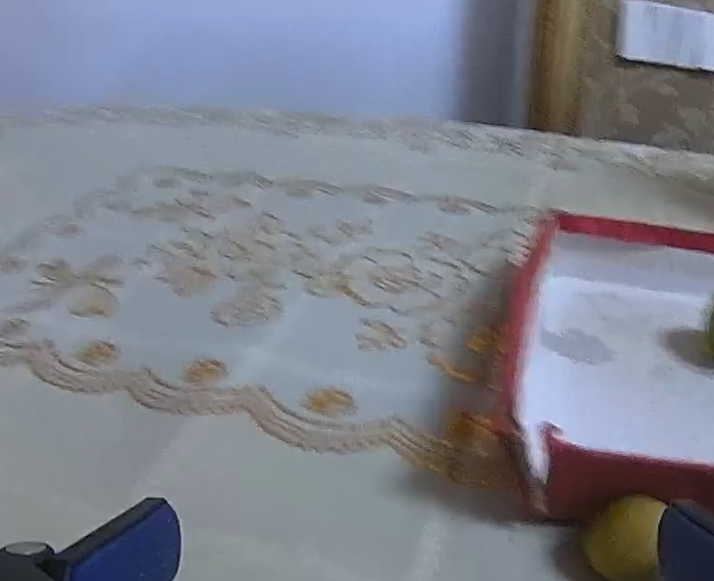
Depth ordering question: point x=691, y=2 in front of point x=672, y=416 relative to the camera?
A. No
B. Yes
A. No
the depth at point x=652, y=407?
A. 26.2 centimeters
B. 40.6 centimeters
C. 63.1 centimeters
A. 26.2 centimeters
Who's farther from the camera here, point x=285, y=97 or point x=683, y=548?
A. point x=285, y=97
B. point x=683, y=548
A. point x=285, y=97
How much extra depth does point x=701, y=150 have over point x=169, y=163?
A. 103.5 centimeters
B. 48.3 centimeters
B. 48.3 centimeters
